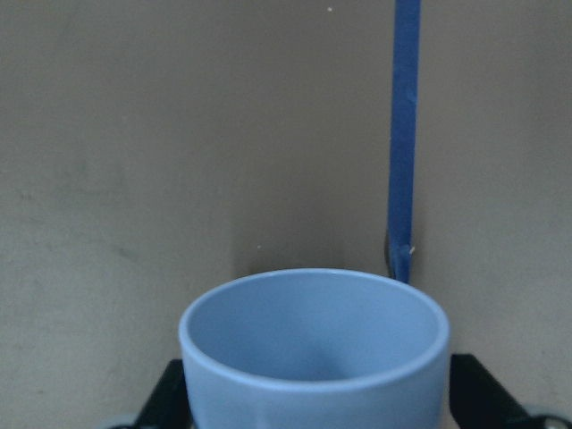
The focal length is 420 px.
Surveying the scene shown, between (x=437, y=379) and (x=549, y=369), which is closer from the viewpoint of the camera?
(x=437, y=379)

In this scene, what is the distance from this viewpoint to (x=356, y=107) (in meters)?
0.159

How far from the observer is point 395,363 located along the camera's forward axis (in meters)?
0.157

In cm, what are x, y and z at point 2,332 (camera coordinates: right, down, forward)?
(-11.2, 4.6, 16.2)

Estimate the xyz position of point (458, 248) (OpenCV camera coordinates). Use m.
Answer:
(0.069, 0.013, 0.166)

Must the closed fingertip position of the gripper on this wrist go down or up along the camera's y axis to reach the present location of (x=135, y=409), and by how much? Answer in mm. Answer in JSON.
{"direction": "down", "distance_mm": 21}

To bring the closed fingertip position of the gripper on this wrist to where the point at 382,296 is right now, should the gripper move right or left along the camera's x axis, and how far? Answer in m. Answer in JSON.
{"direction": "right", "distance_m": 0.025}

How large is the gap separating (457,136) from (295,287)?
0.282 ft

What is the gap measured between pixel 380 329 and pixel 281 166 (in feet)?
0.239

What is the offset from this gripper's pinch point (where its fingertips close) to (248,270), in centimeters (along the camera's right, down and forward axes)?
(-2.7, -3.6, 0.3)

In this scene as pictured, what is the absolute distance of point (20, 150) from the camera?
155 mm

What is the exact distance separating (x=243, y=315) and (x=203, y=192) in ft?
0.163

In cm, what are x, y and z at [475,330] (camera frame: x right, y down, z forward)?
(7.7, 4.7, 17.0)

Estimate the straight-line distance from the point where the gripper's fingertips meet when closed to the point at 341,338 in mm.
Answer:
14

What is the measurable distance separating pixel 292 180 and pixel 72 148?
8.4cm

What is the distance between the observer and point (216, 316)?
0.510 feet

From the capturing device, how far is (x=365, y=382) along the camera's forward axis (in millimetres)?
121

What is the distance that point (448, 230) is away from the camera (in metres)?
0.165

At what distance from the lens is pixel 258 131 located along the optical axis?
158 millimetres

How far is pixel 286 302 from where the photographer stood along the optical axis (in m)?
0.161

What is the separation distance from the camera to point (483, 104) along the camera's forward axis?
0.160 m

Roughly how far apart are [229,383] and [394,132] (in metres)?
0.107

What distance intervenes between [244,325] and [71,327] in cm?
6.9
